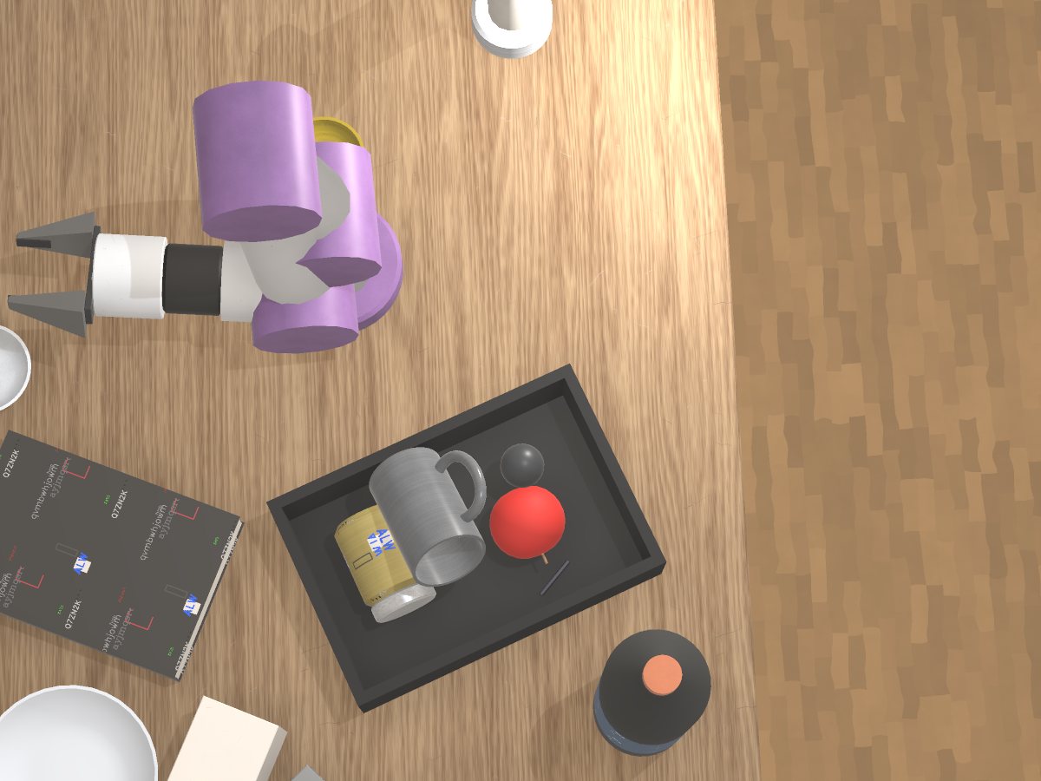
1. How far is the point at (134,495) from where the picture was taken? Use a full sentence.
By my estimate, the point at (134,495) is 2.06 m from the camera.
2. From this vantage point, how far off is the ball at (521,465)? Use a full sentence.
The range from the camera to the ball at (521,465) is 2.02 m.
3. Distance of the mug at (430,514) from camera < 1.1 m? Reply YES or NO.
NO
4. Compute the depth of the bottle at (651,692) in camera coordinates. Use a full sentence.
Measured from the camera, the bottle at (651,692) is 1.76 m away.
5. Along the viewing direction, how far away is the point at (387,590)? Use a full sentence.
The point at (387,590) appears at a camera distance of 2.01 m.
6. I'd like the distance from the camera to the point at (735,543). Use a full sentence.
The point at (735,543) has a depth from the camera of 2.08 m.
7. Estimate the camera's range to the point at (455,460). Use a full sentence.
In camera coordinates, the point at (455,460) has a depth of 1.98 m.
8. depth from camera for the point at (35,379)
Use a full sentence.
Measured from the camera, the point at (35,379) is 2.12 m away.
